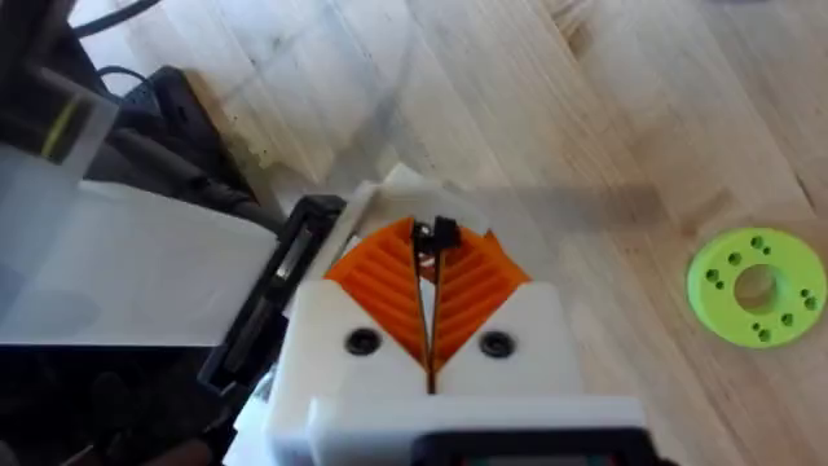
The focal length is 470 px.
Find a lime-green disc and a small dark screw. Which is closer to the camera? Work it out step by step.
Lime-green disc: pixel (766, 325), depth ≈ 34.6 cm
Small dark screw: pixel (364, 341), depth ≈ 14.2 cm
Compare the depths: 14.2 < 34.6
Closer: small dark screw
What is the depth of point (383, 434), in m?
0.10
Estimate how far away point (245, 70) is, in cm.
41.4
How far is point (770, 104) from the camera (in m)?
0.36
